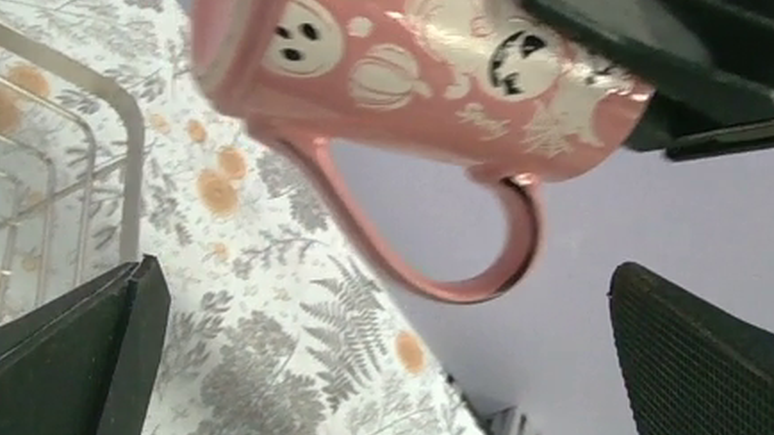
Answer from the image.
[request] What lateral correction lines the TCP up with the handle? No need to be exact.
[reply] About 2 centimetres left, I think.
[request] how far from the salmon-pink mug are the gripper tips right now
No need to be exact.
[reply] Estimated at 6 centimetres.
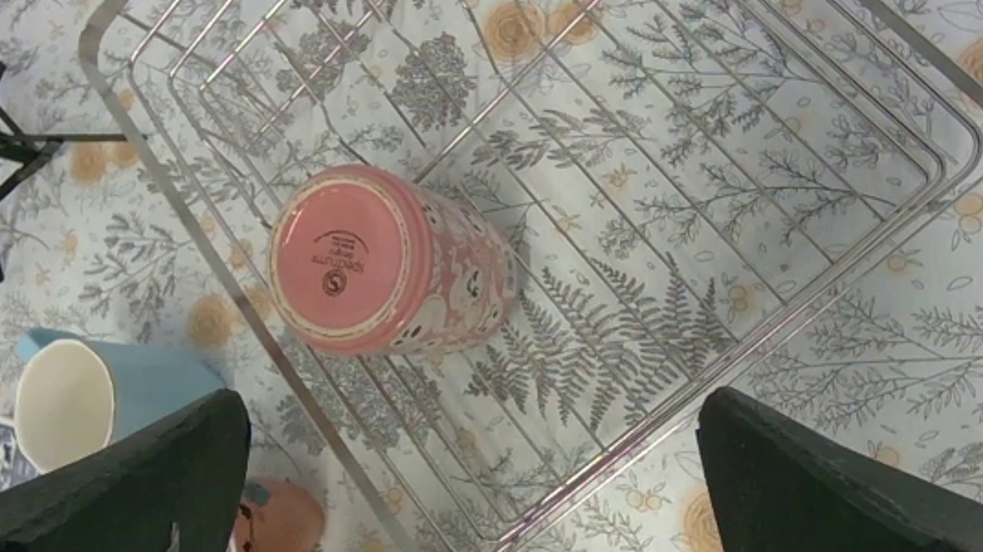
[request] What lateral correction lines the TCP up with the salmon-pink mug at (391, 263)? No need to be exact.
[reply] About 4 centimetres left, I think.
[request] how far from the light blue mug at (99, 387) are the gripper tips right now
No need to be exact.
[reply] Estimated at 40 centimetres.
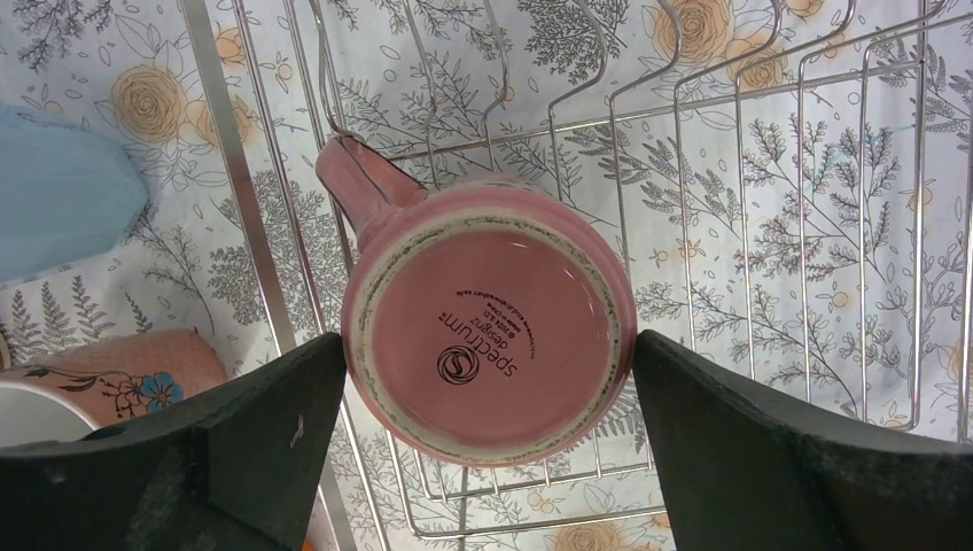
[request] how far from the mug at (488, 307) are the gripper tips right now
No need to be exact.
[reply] Estimated at 2 centimetres.
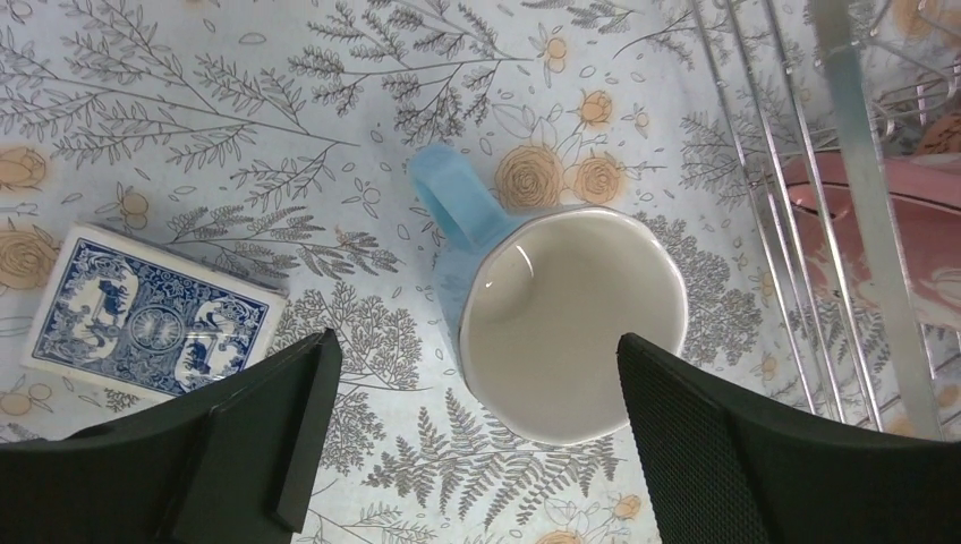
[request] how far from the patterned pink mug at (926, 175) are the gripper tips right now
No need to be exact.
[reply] Estimated at 21 centimetres.
